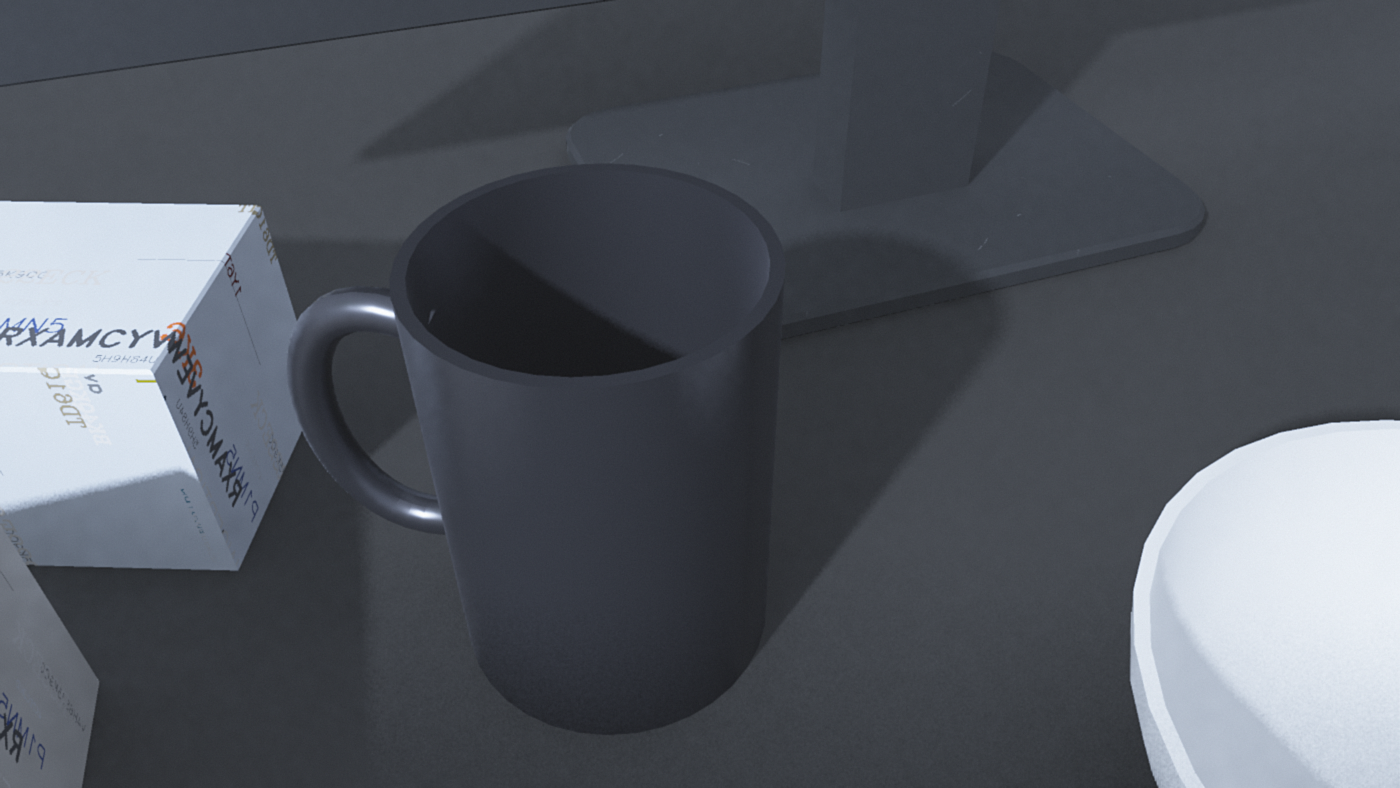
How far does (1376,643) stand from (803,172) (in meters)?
0.258

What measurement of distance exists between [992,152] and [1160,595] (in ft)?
0.835

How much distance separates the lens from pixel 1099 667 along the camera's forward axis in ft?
0.888

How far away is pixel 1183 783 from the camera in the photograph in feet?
0.616

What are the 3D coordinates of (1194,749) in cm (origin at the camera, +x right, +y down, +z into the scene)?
(10.6, 7.7, 23.5)

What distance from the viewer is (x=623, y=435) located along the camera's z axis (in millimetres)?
195

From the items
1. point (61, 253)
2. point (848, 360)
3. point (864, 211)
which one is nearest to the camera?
point (61, 253)

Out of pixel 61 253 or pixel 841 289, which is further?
pixel 841 289

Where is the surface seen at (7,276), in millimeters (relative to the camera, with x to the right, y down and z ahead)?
(-176, -30, 278)

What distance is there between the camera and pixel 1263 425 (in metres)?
0.337

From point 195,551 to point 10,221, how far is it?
0.341ft

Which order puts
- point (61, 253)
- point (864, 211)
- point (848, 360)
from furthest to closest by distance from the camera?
point (864, 211) → point (848, 360) → point (61, 253)

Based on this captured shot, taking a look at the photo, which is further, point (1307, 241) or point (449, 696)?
point (1307, 241)

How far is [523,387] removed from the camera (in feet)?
0.616

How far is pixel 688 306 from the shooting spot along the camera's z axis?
26.0cm

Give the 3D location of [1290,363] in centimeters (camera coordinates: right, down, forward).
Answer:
(19.4, -1.0, 36.0)

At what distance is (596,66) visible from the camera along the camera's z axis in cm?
53.3

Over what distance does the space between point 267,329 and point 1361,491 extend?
288mm

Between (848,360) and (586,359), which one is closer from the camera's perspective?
(586,359)

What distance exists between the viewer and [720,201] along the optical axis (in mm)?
234

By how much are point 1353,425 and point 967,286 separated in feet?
0.483

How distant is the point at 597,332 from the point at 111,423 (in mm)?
117

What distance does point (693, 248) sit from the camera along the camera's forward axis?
0.249 m
